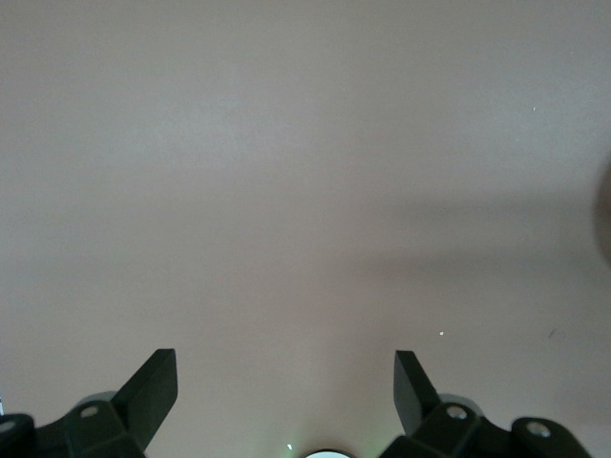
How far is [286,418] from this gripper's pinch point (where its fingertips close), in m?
0.605

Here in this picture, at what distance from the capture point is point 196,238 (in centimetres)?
64.3

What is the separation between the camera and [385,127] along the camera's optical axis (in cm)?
58.9

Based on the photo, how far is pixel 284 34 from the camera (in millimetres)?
574

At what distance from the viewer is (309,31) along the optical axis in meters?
0.570

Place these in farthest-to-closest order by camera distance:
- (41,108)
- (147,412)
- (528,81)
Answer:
(41,108), (528,81), (147,412)

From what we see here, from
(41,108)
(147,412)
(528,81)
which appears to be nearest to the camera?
(147,412)

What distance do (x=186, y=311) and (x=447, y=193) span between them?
497 millimetres

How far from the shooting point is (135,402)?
0.116 meters

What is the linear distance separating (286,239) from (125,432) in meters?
0.546

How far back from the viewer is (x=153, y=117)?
0.610 metres

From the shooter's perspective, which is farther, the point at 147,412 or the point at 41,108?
the point at 41,108

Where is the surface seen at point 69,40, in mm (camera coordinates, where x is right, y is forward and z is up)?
(-389, 596, 313)

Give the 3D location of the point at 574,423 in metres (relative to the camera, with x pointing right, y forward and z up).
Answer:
(0.477, 0.660, -0.342)

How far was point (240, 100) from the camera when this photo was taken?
23.46 inches

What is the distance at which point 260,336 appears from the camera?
0.668 m

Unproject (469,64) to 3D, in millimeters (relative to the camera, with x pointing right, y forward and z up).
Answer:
(247, 565, 260)

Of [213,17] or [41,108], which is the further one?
[41,108]

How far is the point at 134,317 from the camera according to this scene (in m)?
0.678

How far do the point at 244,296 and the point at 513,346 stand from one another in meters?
0.479

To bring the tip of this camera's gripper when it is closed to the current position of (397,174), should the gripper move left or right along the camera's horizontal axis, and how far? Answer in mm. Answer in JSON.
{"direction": "right", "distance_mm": 155}

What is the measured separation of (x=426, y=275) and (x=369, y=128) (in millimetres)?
263

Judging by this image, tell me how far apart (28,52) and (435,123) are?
0.673 meters

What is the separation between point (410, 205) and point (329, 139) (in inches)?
6.69

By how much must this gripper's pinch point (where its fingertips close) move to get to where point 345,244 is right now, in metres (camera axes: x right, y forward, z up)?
(0.072, 0.464, 0.042)

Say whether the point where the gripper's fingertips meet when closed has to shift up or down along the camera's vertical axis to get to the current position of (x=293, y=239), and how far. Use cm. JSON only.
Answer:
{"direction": "up", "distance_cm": 5.2}

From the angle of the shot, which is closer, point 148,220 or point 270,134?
point 270,134
